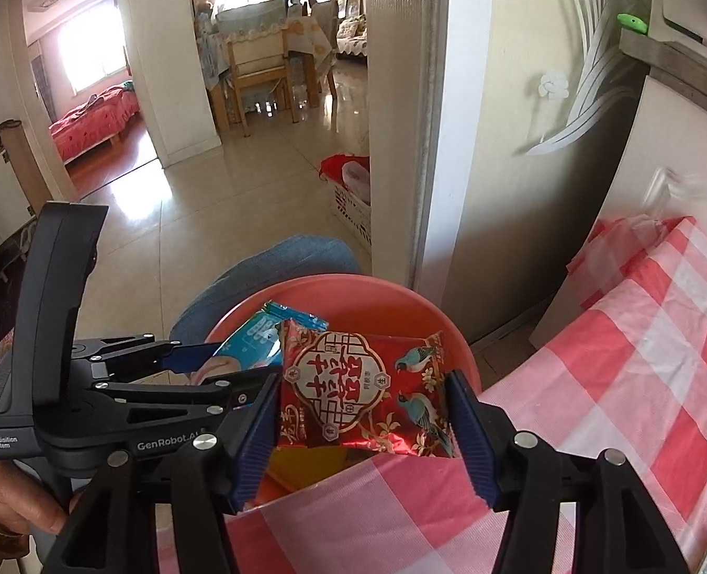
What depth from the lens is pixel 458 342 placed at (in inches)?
9.27

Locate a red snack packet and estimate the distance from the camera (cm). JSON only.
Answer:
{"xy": [361, 389], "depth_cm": 10.9}

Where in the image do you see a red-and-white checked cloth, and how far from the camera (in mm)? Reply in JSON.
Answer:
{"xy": [633, 400], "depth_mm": 122}

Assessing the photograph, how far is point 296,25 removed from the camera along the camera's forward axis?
1.60 metres

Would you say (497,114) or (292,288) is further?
(497,114)

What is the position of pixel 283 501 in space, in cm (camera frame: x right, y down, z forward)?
(-3.2, 9.5, 11.7)

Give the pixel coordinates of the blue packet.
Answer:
(254, 334)

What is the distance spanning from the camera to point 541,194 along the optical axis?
452 mm

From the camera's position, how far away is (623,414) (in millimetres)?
119

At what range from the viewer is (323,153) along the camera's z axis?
1614mm

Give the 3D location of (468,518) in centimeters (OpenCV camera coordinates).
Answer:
(4.8, 9.9, 10.5)

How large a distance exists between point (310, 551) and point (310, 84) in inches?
101.85

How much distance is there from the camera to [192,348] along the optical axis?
18.9 cm

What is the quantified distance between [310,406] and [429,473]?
6.4 cm

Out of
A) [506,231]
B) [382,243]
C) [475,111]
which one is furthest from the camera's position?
[382,243]

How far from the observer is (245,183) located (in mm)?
1480

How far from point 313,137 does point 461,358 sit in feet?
6.11

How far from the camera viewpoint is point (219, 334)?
25.0cm

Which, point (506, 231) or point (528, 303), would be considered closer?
point (506, 231)

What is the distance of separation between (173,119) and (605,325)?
2277 mm
